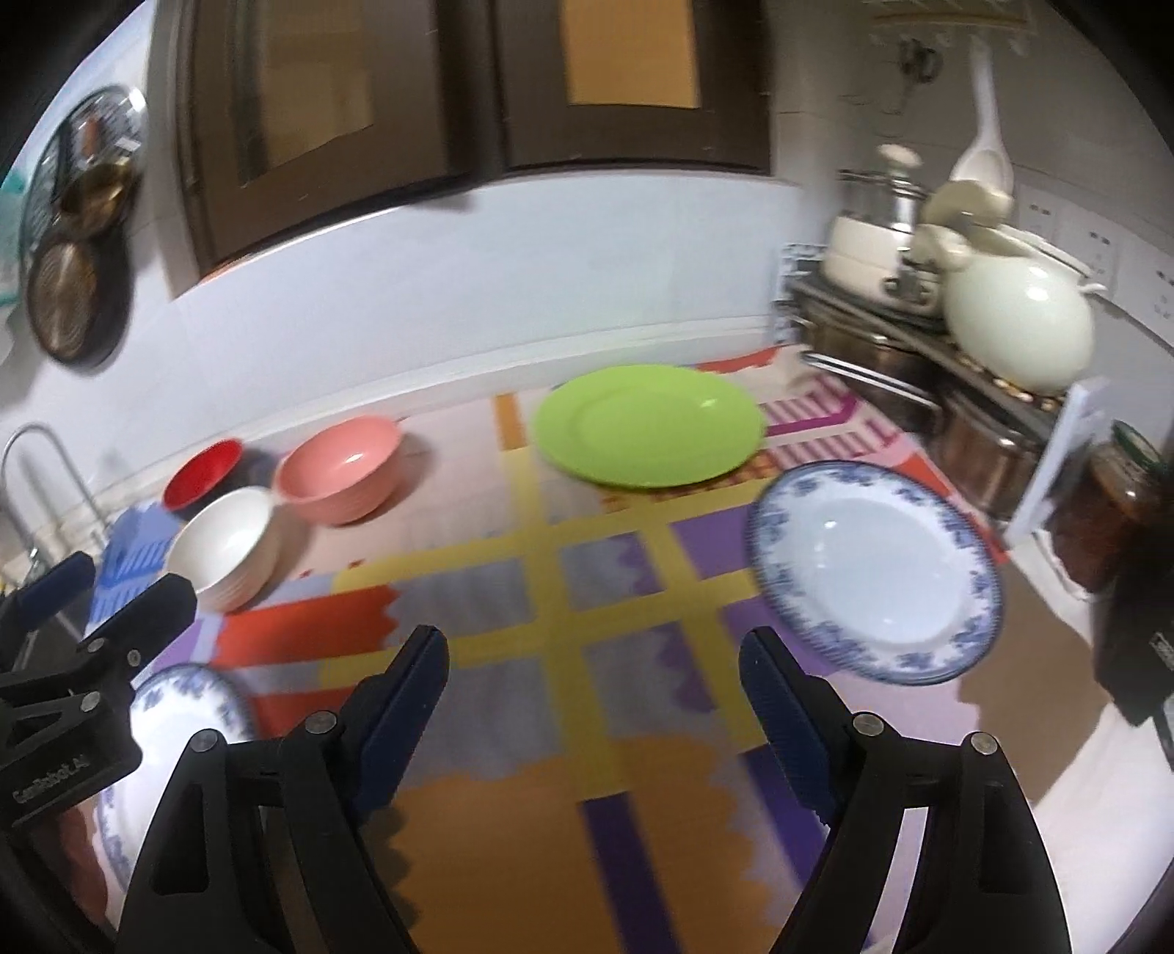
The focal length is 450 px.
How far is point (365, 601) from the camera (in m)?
0.293
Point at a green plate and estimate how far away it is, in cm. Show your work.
Pixel: (637, 425)
Opposite edges: (535, 426), (764, 426)
Apparent size = 764 − 535 = 229 px
Physical size ≈ 21.2 cm
Distance = focal length × physical size / apparent size = 450 × 21.2 / 229 = 41.7 cm
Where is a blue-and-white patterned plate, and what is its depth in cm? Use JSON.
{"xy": [874, 571], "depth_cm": 27.8}
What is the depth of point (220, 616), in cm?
27.9
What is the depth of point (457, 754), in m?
0.210
